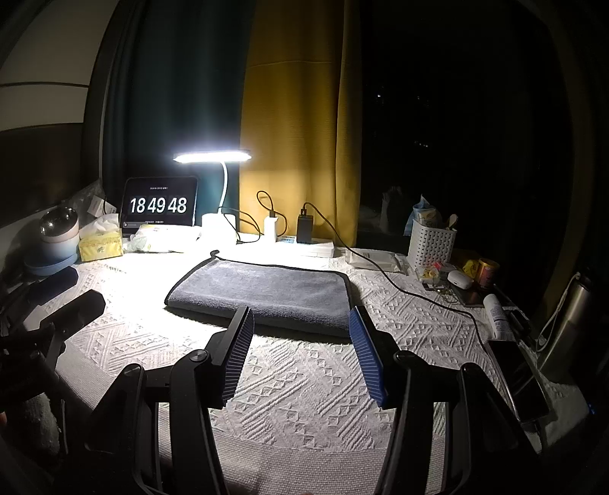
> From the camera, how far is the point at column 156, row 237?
It's roughly 0.489 metres from the lens.
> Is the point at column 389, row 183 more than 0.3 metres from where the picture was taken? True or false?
True.
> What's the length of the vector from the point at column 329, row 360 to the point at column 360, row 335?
About 0.192 metres, straight-line.
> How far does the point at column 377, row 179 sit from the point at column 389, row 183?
0.037 metres or so.
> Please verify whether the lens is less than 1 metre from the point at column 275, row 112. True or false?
True.
